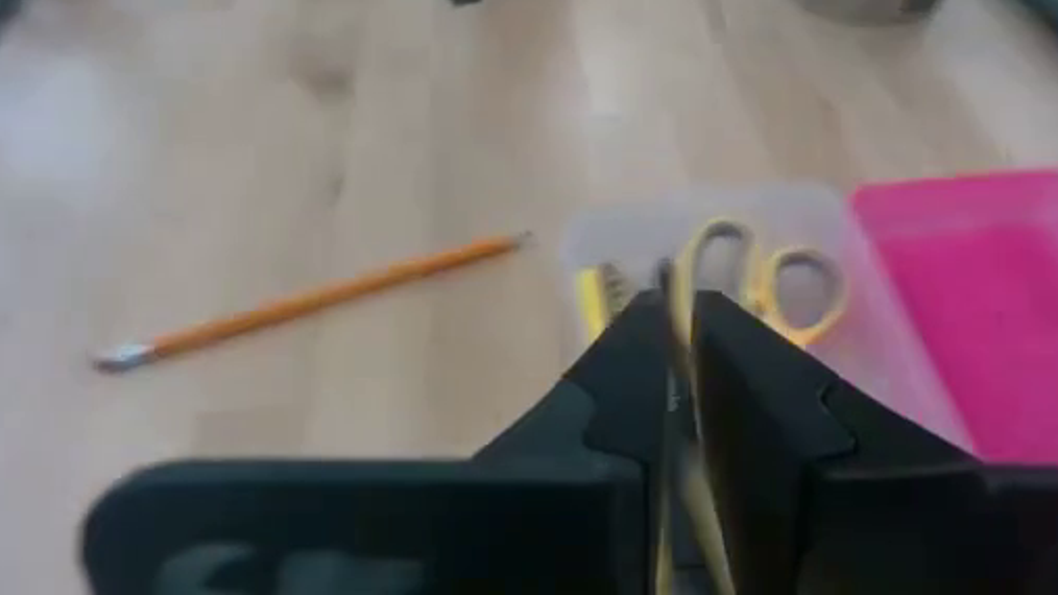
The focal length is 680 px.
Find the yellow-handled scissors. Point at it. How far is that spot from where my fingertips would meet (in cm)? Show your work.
Where the fingertips would meet: at (687, 332), depth ~ 10.9 cm
Yellow-handled scissors: at (754, 289), depth ~ 29.9 cm
Forward = object depth - fingertip depth = 29.9 - 10.9 = 19.0 cm
Right of the fingertips ~ 4.8 cm
Down from the fingertips ~ 1.3 cm
Total distance = sqrt(forward**2 + right**2 + down**2) = sqrt(19.0**2 + 4.8**2 + 1.3**2) = 19.6 cm
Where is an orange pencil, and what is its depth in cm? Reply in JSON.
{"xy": [136, 353], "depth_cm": 28.7}
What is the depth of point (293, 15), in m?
0.47
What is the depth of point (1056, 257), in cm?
34.2
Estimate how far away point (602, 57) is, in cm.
44.7
